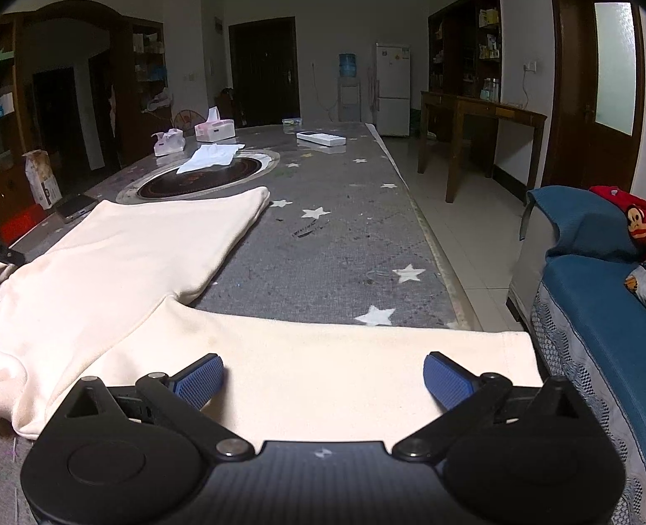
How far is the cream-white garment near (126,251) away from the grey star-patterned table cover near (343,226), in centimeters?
My estimate is 21.9 centimeters.

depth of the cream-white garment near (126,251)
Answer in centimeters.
About 26.7 centimeters.

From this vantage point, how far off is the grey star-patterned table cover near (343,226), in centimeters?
Roughly 29.7 centimeters from the viewpoint.

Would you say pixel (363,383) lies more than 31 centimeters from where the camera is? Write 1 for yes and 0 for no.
0

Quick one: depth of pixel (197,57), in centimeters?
Around 327.5 centimeters.

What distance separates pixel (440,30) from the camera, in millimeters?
I'd estimate 3292 millimeters.

